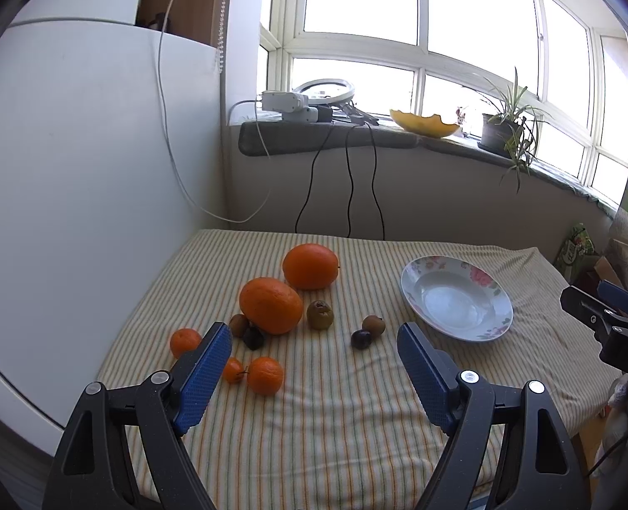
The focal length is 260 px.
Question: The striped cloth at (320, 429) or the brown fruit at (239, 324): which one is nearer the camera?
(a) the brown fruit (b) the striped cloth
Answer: b

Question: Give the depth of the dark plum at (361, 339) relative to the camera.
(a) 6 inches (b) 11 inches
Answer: b

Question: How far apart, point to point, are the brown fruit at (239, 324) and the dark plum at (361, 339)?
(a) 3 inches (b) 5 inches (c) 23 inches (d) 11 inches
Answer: b

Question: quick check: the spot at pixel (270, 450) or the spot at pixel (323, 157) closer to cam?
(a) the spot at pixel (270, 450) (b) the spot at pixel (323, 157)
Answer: a

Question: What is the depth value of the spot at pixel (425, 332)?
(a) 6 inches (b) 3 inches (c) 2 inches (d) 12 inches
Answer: d

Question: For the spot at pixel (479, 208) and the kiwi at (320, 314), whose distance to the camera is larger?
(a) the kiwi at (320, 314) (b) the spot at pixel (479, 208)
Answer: b

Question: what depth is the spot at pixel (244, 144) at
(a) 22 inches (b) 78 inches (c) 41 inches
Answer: a

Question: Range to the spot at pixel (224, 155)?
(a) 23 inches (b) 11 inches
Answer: a

